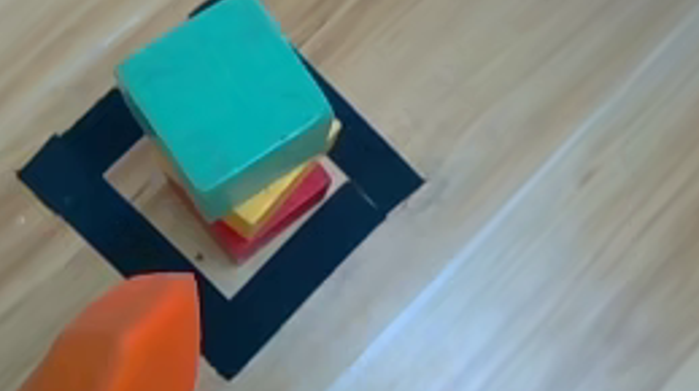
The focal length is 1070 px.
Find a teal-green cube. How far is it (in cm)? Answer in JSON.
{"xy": [222, 90], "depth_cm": 28.8}
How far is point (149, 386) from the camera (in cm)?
11.4
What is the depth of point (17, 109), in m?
0.370
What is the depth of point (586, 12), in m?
0.417
